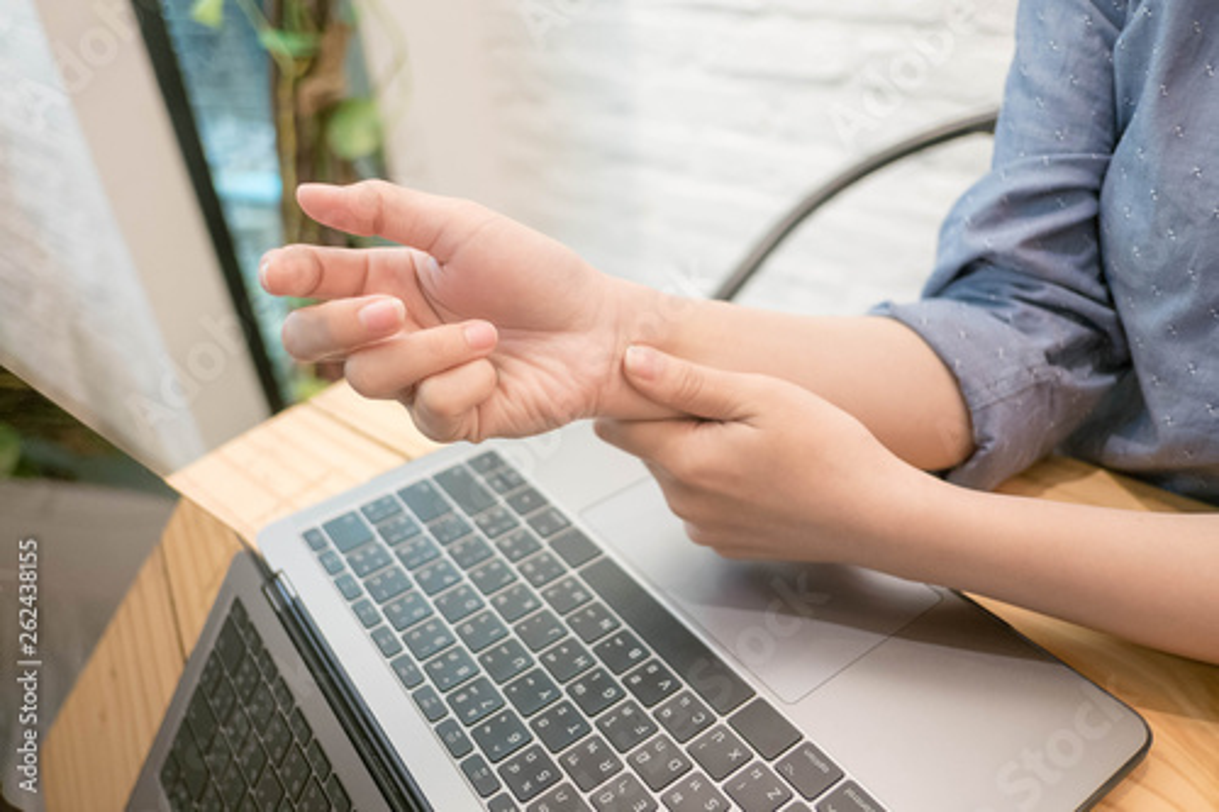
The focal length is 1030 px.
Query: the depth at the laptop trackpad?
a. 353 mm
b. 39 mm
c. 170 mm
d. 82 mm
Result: a
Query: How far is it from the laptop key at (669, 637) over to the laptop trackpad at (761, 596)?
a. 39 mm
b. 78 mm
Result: a
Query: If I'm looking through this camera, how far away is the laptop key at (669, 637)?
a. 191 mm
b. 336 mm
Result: b
